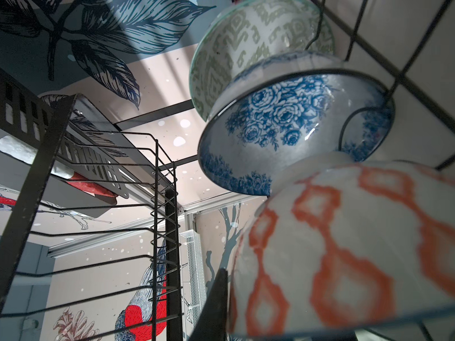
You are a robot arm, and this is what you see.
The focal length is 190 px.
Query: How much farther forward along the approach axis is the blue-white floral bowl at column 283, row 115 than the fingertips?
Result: Looks like 0.100 m.
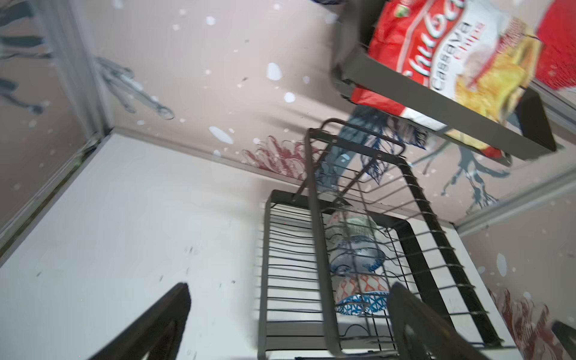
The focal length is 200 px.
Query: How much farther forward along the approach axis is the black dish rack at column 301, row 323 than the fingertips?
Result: Looks like 0.163 m.
